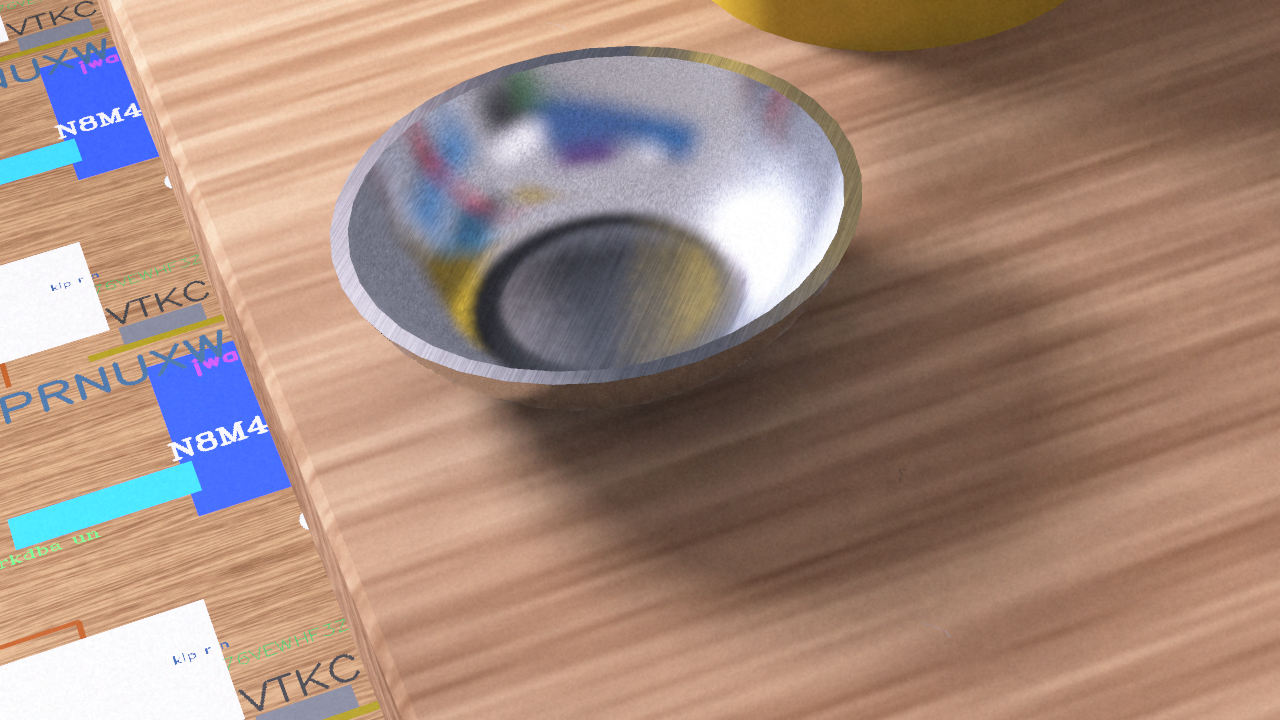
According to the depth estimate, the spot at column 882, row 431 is 44.8 cm from the camera.
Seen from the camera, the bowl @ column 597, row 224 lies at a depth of 48.9 cm.
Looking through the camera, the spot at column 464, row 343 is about 46.6 cm away.
